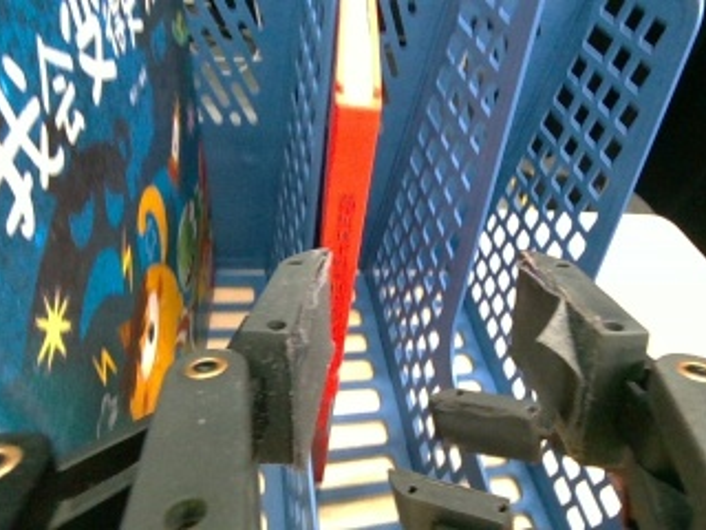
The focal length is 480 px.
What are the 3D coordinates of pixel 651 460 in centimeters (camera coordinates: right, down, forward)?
(4.4, 2.8, 6.7)

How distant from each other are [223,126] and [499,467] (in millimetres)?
284

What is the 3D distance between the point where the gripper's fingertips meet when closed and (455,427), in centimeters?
8.8

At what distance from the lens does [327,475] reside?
0.29 metres

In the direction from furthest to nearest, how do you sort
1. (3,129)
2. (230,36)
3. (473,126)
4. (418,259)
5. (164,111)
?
(418,259) > (230,36) > (473,126) > (164,111) > (3,129)

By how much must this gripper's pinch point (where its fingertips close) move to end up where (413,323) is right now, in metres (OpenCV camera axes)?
(0.024, 0.031, 0.201)

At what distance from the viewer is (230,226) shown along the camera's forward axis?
36.0cm

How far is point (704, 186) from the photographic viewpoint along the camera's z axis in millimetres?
1320

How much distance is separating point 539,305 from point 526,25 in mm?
152

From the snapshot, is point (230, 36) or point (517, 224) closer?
point (230, 36)

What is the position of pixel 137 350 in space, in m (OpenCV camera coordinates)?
(-0.078, 0.031, 0.180)

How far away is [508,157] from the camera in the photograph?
0.34 m

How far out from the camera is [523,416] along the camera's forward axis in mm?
164

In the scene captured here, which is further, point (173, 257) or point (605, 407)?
point (173, 257)

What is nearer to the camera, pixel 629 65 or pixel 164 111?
pixel 164 111

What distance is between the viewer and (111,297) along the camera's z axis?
0.15 m

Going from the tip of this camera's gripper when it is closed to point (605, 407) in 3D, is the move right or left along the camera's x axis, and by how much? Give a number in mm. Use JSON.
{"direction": "right", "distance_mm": 24}

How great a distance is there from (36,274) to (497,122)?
0.18m

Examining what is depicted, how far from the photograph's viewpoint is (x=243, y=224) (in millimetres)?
360

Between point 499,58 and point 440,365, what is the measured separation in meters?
0.16

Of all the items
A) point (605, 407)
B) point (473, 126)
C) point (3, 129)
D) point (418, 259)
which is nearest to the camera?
point (605, 407)

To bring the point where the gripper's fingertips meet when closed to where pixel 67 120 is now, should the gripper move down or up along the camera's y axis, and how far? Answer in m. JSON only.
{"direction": "up", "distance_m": 0.043}

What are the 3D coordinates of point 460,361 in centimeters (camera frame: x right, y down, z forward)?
(8.5, 7.6, 37.5)

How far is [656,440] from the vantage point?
0.215 feet

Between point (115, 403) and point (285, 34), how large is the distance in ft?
0.67

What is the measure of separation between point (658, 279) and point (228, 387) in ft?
1.83

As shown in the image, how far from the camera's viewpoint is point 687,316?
464 millimetres
